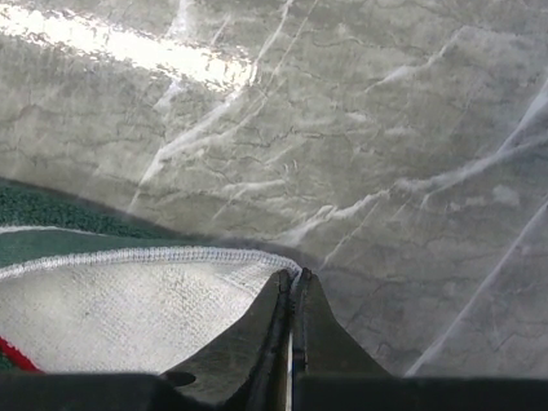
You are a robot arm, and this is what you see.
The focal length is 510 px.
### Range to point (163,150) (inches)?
That's 6.3 inches.

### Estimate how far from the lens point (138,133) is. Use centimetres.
The camera is 16.0 centimetres from point (138,133).

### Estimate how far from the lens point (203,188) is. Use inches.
It's 6.3 inches away.

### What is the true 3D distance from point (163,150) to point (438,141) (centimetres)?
About 8.4 centimetres.

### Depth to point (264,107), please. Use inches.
Point (264,107) sits about 6.1 inches away.

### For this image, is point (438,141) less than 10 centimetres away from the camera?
No

